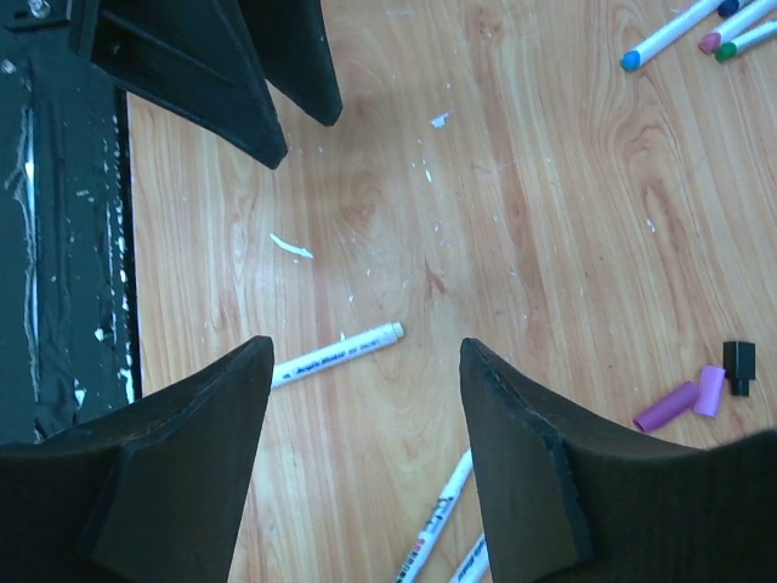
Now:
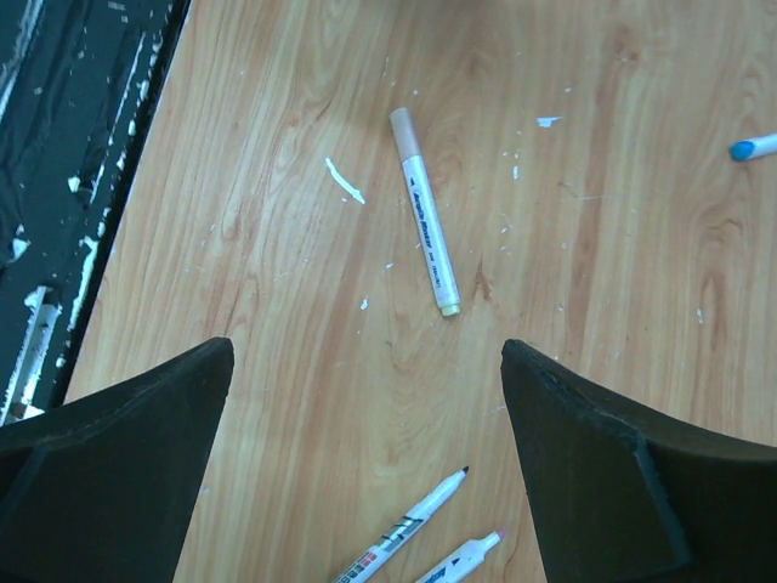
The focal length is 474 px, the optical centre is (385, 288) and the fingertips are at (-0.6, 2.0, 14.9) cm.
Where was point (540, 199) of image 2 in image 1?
[459, 188]
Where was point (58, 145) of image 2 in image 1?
[79, 310]
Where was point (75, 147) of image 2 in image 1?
[91, 307]
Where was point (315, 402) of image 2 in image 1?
[331, 431]
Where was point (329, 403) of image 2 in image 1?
[343, 427]
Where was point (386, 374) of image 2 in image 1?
[381, 387]
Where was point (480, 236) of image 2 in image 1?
[417, 242]
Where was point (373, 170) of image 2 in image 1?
[310, 228]
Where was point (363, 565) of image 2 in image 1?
[416, 551]
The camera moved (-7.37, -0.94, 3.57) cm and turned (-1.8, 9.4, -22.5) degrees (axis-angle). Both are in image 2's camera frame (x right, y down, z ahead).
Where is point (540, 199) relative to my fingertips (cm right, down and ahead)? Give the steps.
Same point in image 1: (459, 188)
Lens distortion: small
With the camera's turn undone = (459, 188) rotated by (1.8, -9.4, 22.5) degrees = (418, 195)
Parallax in x = 418 - 540 = -122 px
Pixels from centre = 418 - 385 = 33 px
Depth = (focal length × move right - pixels from centre × move ahead) / parallax = (474 × (-7.37) - 33 × 3.57) / (-122) = (-3493.38 - 117.81) / (-122) = -3611.19 / (-122) = 29.6 cm
Right of the camera = (x - centre x) × depth / focal length = (540 - 385) × 29.6 / 474 = 9.7 cm
Down from the camera = (y - centre y) × depth / focal length = (199 - 288) × 29.6 / 474 = -5.6 cm
From the fingertips = (right, down, depth) - fingertips = (9.7, -5.6, 29.6) - (-0.6, 2.0, 14.9) = (10.3, -7.6, 14.7) cm
Is that point where the fingertips would close? no
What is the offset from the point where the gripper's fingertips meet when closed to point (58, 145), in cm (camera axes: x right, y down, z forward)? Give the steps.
Same point in image 1: (79, 310)
Lens distortion: small
With the camera's turn undone = (79, 310) rotated by (1.8, -9.4, 22.5) degrees = (-24, 146)
Parallax in x = -24 - 58 = -82 px
Pixels from centre = -24 - 385 = -409 px
Depth = (focal length × move right - pixels from centre × move ahead) / parallax = (474 × (-7.37) - (-409) × 3.57) / (-82) = (-3493.38 - (-1460.13)) / (-82) = -2033.25 / (-82) = 24.8 cm
Right of the camera ≈ -17.3 cm
Down from the camera ≈ -7.6 cm
From the fingertips = (right, down, depth) - fingertips = (-17.3, -7.6, 24.8) - (-0.6, 2.0, 14.9) = (-16.7, -9.6, 9.9) cm
Is that point where the fingertips would close? no
